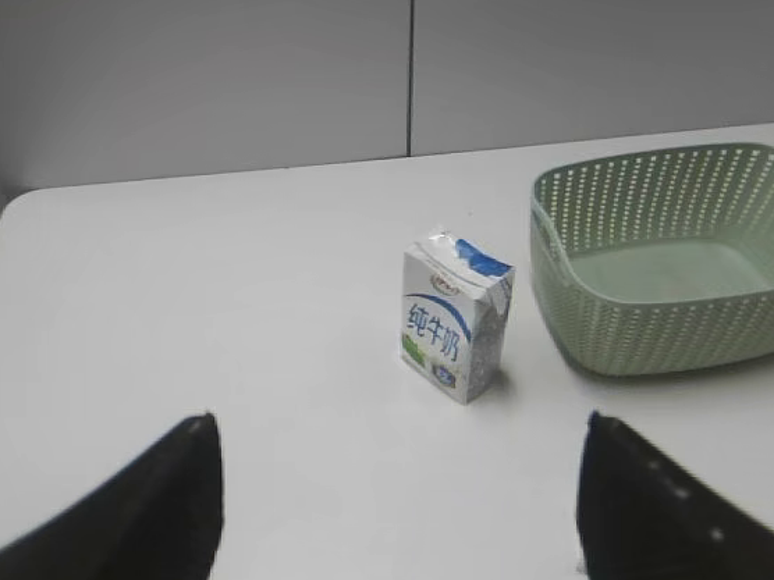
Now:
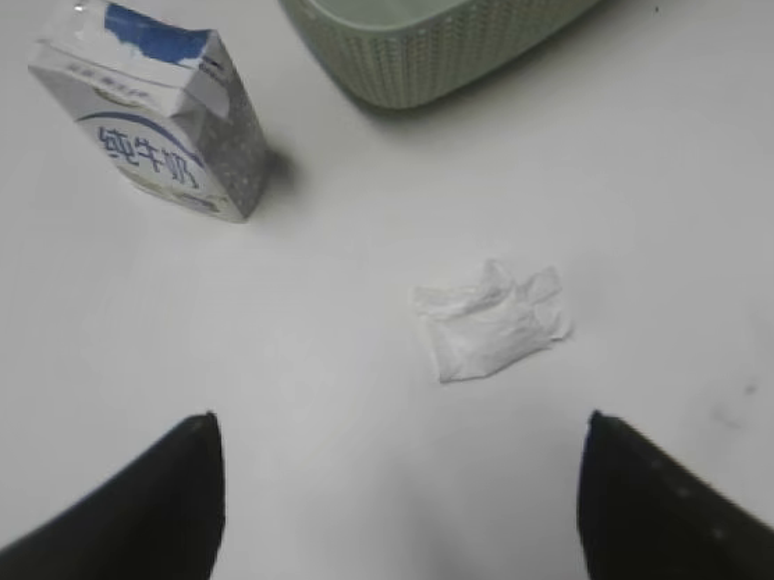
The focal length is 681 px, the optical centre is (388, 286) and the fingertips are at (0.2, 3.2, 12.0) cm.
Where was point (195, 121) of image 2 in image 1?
[482, 311]
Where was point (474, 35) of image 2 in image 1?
[669, 334]
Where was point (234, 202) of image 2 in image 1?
[468, 384]
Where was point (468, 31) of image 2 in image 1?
[667, 327]
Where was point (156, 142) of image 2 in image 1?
[446, 321]
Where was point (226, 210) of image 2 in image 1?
[459, 388]
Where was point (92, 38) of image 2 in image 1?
[444, 251]
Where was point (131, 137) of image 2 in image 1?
[431, 315]
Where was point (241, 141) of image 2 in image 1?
[493, 342]
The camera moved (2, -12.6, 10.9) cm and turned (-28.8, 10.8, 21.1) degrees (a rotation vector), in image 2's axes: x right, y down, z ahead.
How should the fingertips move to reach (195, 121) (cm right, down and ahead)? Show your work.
In image 1: (482, 311)
Lens distortion: small
Corrected for the turn = (482, 311) rotated by (28.8, -10.8, -21.1) degrees = (291, -64)
Shift in y = -64 - 121 = -185 px
Pixels from centre = -64 - 286 = -350 px
Depth = (focal length * move down - pixels from centre * move ahead) / shift = (681 * (-12.6) - (-350) * 10.9) / (-185) = (-8580.6 - (-3815)) / (-185) = -4765.6 / (-185) = 25.8 cm
Right of the camera = (x - centre x) * depth / focal length = (195 - 388) * 25.8 / 681 = -7.3 cm
Down from the camera = (y - centre y) * depth / focal length = (121 - 286) * 25.8 / 681 = -6.3 cm
Offset = (right, down, depth) - fingertips = (-7.3, -6.3, 25.8) - (0.2, 3.2, 12.0) = (-7.5, -9.5, 13.8) cm
Between the fingers? no
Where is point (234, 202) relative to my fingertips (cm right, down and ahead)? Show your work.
In image 1: (468, 384)
Lens distortion: small
Corrected for the turn = (468, 384) rotated by (28.8, -10.8, -21.1) degrees = (305, 24)
Shift in y = 24 - 202 = -178 px
Pixels from centre = 24 - 286 = -262 px
Depth = (focal length * move down - pixels from centre * move ahead) / shift = (681 * (-12.6) - (-262) * 10.9) / (-178) = (-8580.6 - (-2855.8)) / (-178) = -5724.8 / (-178) = 32.2 cm
Right of the camera = (x - centre x) * depth / focal length = (234 - 388) * 32.2 / 681 = -7.3 cm
Down from the camera = (y - centre y) * depth / focal length = (202 - 286) * 32.2 / 681 = -4.0 cm
Offset = (right, down, depth) - fingertips = (-7.3, -4.0, 32.2) - (0.2, 3.2, 12.0) = (-7.5, -7.2, 20.2) cm
Between the fingers? no
